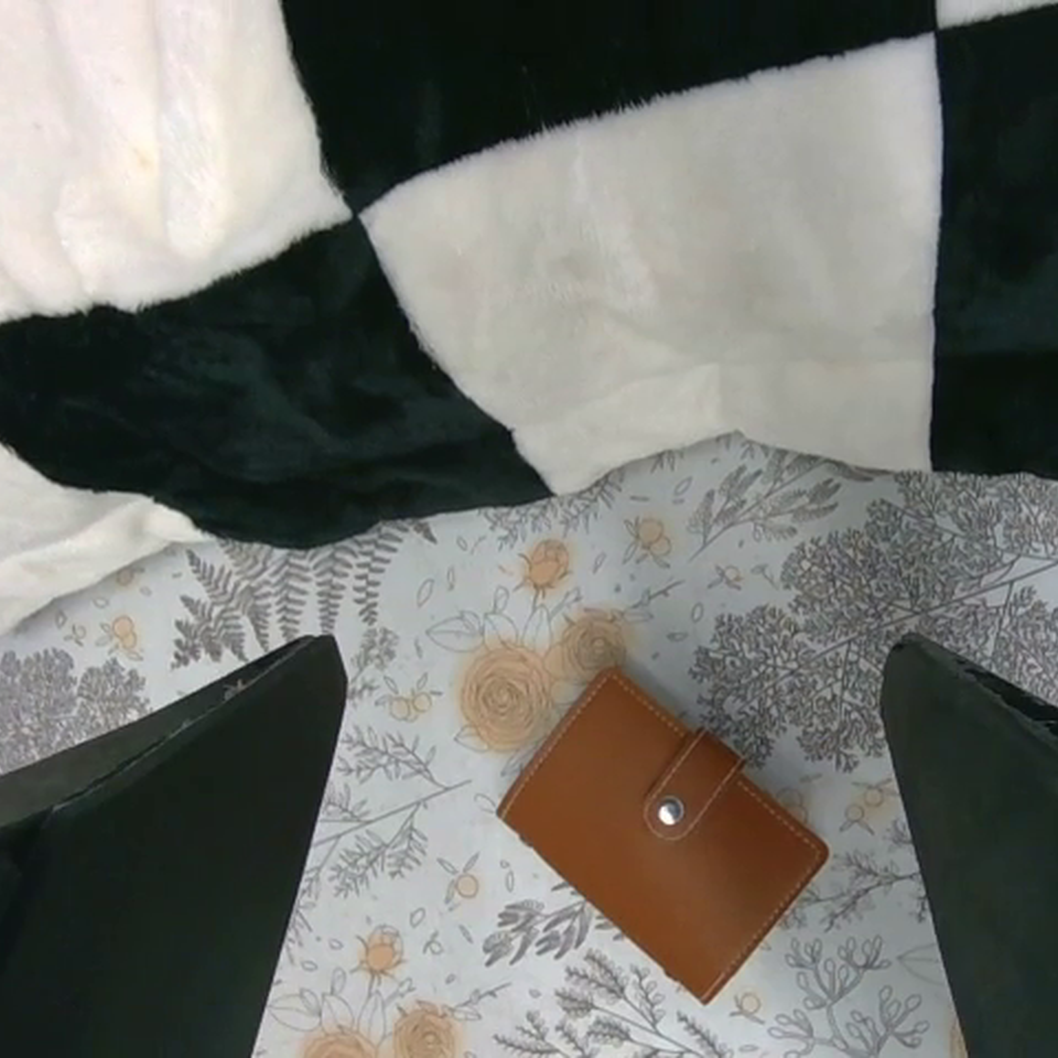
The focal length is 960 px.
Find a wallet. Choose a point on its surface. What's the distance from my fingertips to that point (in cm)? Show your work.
Where the fingertips would meet: at (607, 657), depth ~ 14.9 cm
Wallet: at (633, 805), depth ~ 34.7 cm
Forward = object depth - fingertip depth = 34.7 - 14.9 = 19.8 cm
Right of the fingertips ~ 0.8 cm
Down from the fingertips ~ 7.8 cm
Straight-line distance = sqrt(forward**2 + right**2 + down**2) = sqrt(19.8**2 + 0.8**2 + 7.8**2) = 21.3 cm
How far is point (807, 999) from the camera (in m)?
0.344
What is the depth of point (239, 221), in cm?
23.9
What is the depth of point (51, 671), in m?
0.452
